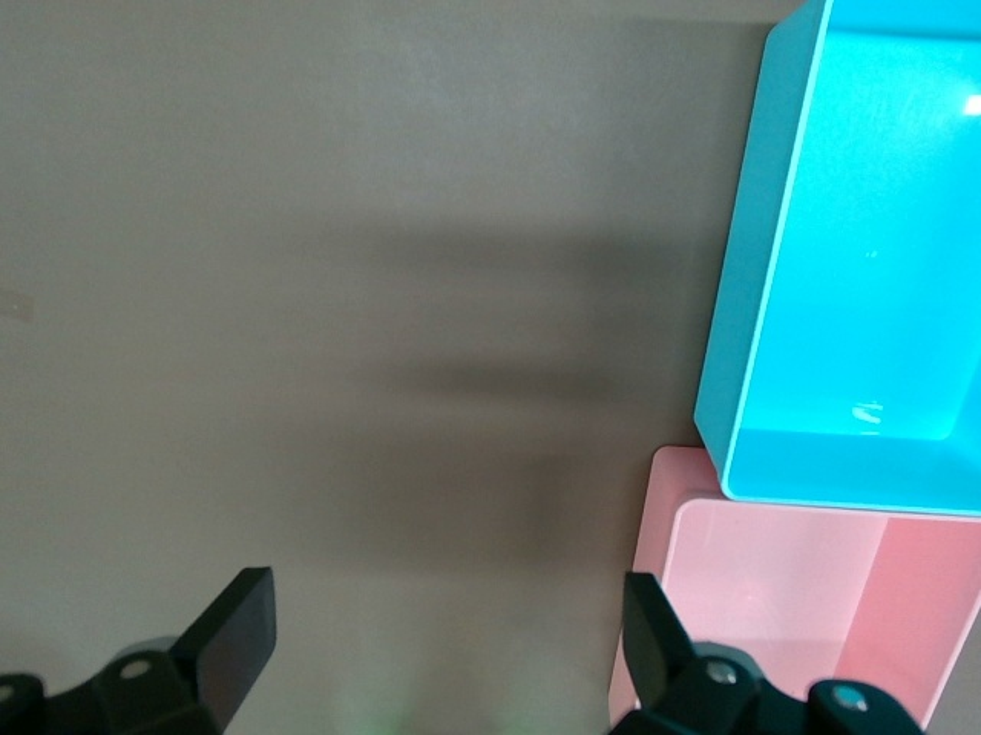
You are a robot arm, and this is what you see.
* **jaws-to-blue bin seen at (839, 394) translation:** right by 29.8 cm / up by 0.2 cm / forward by 32.2 cm
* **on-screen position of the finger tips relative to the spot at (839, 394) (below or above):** below
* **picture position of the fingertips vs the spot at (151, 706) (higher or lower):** higher
